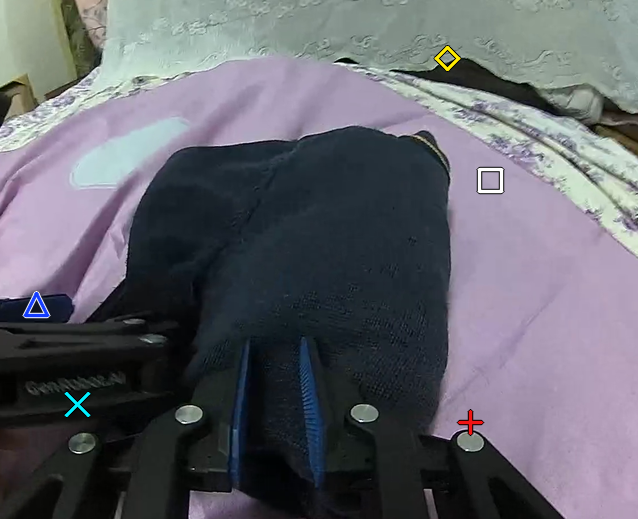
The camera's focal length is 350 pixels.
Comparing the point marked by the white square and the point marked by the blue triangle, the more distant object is the point marked by the white square.
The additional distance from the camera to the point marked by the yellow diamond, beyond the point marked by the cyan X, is 44.4 centimetres.
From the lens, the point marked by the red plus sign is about 13.4 centimetres away.
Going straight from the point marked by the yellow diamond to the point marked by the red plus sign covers 58.9 centimetres.
